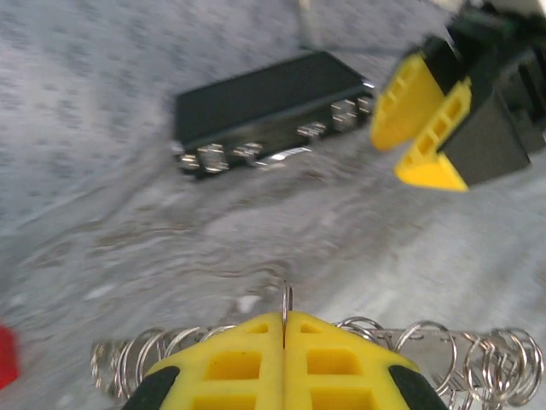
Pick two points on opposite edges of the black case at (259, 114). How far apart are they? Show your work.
Physical size: about 28.1 cm
Endpoints: (175, 141), (367, 81)
Apparent size = sqrt((367 - 175)^2 + (141 - 81)^2) = 201 px
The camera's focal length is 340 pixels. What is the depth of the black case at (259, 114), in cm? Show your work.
Distance from the camera = focal length * physical size / apparent size = 340 * 28.1 / 201 = 47.5 cm
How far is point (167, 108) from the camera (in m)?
0.67
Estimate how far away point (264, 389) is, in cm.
5.7
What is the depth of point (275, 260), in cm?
35.9
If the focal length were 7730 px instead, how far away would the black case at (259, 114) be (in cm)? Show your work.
Distance from the camera = focal length * physical size / apparent size = 7730 * 28.1 / 201 = 1080.7 cm
